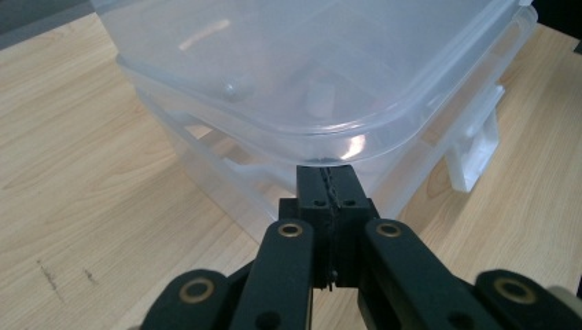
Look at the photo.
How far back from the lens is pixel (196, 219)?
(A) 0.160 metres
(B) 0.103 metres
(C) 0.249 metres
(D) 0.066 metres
C

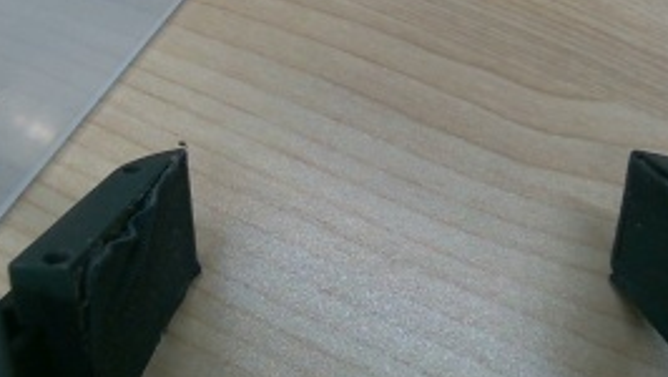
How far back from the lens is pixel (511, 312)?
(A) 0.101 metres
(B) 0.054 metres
A

